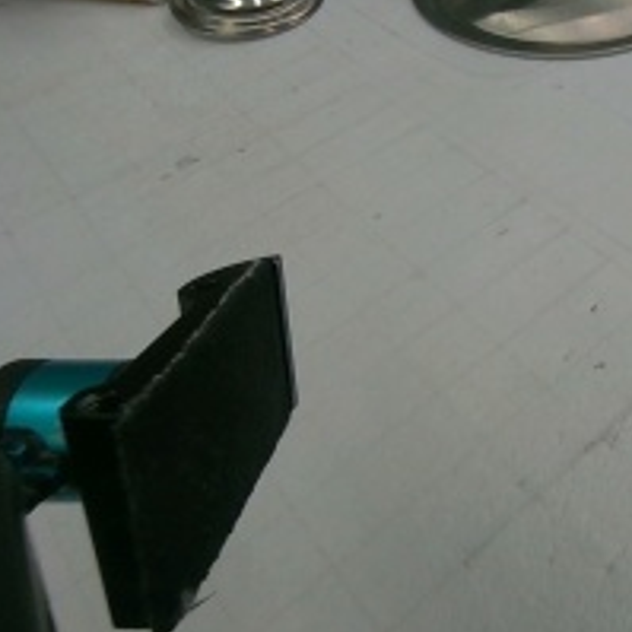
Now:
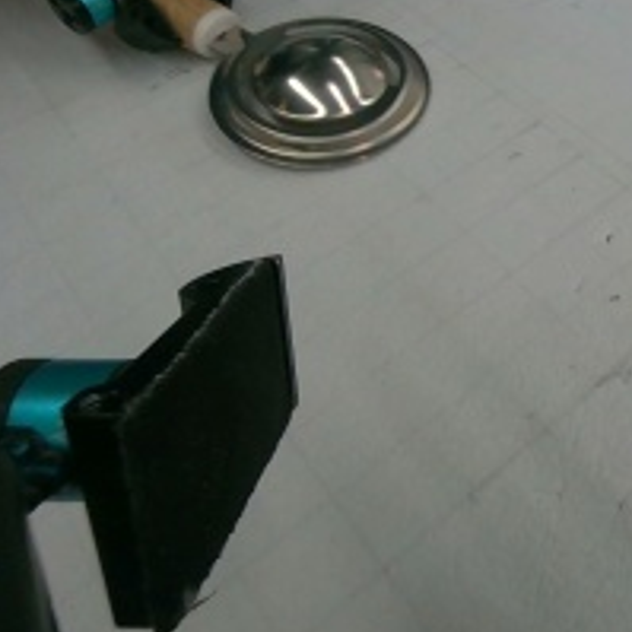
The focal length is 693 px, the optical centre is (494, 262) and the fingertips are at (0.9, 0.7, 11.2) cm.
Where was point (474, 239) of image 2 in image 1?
[466, 313]
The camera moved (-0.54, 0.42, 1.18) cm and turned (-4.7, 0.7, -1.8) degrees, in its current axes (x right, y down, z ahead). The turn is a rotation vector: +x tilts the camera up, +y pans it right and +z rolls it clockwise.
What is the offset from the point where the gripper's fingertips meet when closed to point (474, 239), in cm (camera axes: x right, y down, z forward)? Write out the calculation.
Same point in image 1: (466, 313)
Lens distortion: small
Without the rotation = (466, 313) rotated by (4.7, -0.7, 1.8) degrees = (457, 255)
Shift in x = 457 - 474 = -17 px
Pixels from centre = 457 - 494 = -37 px
Depth = (focal length * move right - pixels from centre * move ahead) / shift = (693 * (-0.54) - (-37) * 1.18) / (-17) = (-374.22 - (-43.66)) / (-17) = -330.56 / (-17) = 19.4 cm
Right of the camera = (x - centre x) * depth / focal length = (474 - 494) * 19.4 / 693 = -0.6 cm
Down from the camera = (y - centre y) * depth / focal length = (239 - 262) * 19.4 / 693 = -0.6 cm
Offset = (right, down, depth) - fingertips = (-0.6, -0.6, 19.4) - (0.9, 0.7, 11.2) = (-1.5, -1.3, 8.2) cm
Between the fingers? no
